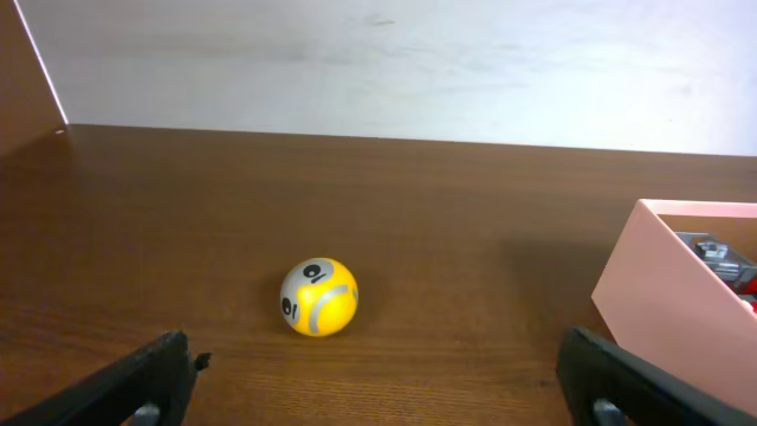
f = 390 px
distance camera to the box located at [679, 320]:
23.7cm.
width of the yellow ball located at [319, 289]:
5.6cm.
distance the yellow ball located at [319, 289] to the box located at [679, 320]:
23.1cm.
the yellow ball located at [319, 289] depth value:
26.8cm.
